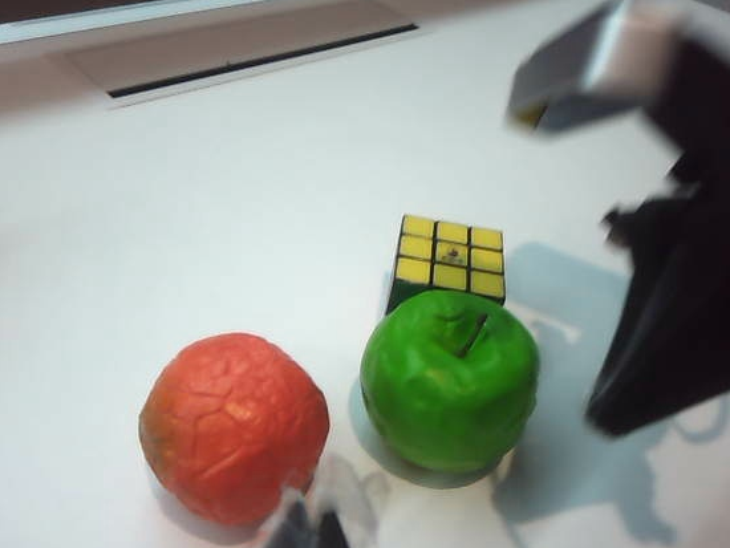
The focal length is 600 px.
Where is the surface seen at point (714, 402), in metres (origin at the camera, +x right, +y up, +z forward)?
(0.197, -0.072, 0.338)

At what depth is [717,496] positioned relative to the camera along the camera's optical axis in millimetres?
291

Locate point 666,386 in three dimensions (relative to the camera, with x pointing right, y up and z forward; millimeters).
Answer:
(95, -36, 189)

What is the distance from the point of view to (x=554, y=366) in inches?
13.52

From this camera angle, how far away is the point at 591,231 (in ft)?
1.473

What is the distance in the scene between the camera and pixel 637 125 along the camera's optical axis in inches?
23.32

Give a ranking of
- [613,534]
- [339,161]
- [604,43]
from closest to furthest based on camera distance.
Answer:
[604,43] → [613,534] → [339,161]

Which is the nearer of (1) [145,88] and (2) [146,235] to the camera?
(2) [146,235]

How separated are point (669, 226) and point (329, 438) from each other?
6.93 inches

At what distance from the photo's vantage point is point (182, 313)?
0.339m

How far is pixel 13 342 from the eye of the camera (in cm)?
31.1

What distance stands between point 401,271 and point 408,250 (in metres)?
0.018

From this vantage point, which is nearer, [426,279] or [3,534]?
[3,534]

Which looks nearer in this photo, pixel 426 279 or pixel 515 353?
pixel 515 353

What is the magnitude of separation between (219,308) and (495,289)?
0.156 metres

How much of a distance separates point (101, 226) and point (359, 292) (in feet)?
0.554

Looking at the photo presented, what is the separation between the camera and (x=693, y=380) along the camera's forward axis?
18.7 centimetres

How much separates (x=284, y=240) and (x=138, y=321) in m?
0.108

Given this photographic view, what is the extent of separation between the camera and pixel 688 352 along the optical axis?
18.7 centimetres

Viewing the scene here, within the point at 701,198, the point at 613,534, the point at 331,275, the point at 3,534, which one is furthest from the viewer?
the point at 331,275

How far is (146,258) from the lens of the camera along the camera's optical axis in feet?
1.212

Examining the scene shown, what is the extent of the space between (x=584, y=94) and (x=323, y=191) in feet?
0.925

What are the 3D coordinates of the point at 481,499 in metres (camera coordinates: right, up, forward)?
(0.054, -0.104, 0.276)
